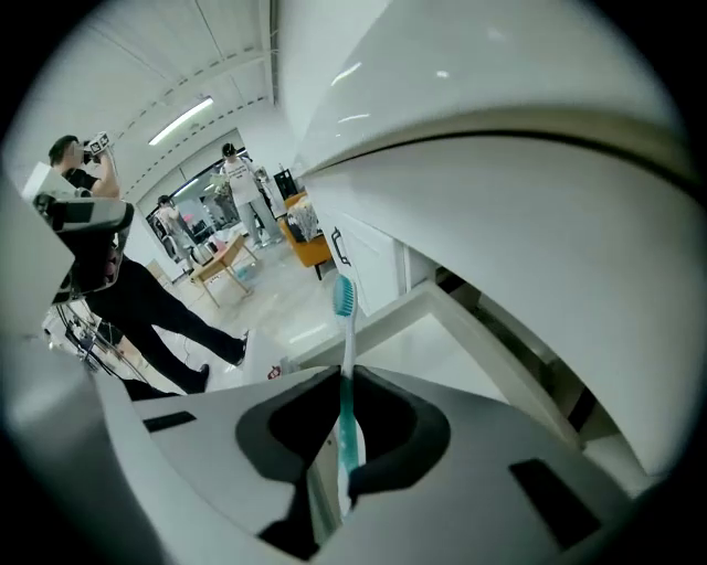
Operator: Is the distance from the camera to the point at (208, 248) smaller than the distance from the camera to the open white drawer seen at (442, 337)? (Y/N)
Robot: N.
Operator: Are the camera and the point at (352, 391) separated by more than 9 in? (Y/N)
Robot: N.
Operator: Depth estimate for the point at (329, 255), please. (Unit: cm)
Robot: Maybe 129.1 cm.
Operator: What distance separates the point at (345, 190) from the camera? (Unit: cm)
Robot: The camera is 25.2 cm from the point at (345, 190).
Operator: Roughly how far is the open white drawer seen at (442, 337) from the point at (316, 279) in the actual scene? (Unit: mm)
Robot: ~1264 mm
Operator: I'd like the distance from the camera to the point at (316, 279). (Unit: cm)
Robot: 140.3 cm or so.
